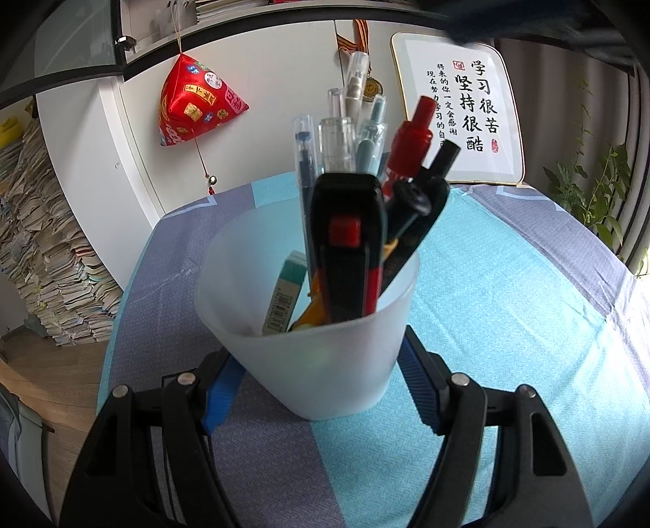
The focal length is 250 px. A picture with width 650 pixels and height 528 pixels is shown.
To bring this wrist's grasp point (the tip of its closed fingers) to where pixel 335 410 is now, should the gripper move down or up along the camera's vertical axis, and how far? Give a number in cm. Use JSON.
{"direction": "down", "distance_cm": 3.5}

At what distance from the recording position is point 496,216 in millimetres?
232

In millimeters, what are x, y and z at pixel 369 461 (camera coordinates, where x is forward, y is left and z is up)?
(97, -22, -99)

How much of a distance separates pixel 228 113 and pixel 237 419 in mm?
517

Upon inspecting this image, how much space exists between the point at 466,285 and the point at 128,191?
0.652 metres

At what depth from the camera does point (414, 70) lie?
248mm

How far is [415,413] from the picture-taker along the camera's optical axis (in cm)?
11.2

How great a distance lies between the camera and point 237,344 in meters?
0.061

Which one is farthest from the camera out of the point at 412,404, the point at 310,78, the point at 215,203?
the point at 310,78

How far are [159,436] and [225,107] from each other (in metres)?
0.520

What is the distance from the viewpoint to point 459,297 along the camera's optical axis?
165 millimetres

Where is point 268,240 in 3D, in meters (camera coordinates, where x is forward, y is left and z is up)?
(0.107, 0.026, 0.011)

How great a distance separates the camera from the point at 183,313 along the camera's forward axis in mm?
185

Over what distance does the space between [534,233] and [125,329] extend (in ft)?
1.422

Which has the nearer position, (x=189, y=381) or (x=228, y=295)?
(x=189, y=381)

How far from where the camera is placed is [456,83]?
246mm

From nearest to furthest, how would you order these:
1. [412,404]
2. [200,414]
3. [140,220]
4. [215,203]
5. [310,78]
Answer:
[200,414], [412,404], [215,203], [310,78], [140,220]

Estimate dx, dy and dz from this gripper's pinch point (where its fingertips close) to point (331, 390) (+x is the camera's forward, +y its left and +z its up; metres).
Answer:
(-0.047, -0.002, -0.011)

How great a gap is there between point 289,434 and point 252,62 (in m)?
0.609

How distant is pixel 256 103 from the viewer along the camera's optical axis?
1.480 ft

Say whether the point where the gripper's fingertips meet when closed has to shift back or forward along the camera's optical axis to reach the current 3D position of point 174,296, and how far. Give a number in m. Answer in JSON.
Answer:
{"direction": "forward", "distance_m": 0.071}

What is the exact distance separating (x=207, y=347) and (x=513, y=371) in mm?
210

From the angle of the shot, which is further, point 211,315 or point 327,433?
point 327,433

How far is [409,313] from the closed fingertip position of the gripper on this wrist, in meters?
0.066

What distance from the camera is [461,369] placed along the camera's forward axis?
0.126 meters

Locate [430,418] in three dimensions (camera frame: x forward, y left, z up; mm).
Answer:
(67, -35, -51)

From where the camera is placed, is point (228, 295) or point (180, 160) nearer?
point (228, 295)
